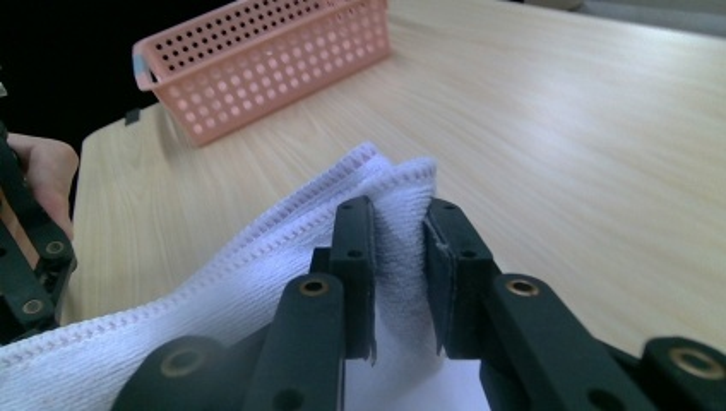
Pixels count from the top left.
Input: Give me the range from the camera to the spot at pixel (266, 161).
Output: roughly 37.2 cm
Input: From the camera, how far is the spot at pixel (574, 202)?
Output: roughly 24.7 cm
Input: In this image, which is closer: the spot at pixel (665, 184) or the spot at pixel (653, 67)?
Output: the spot at pixel (665, 184)
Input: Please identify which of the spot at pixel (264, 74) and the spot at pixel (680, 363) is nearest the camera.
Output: the spot at pixel (680, 363)
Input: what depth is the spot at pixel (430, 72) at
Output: roughly 42.2 cm
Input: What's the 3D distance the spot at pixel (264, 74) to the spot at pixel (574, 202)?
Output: roughly 33.2 cm
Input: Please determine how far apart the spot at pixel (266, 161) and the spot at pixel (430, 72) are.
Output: roughly 21.0 cm
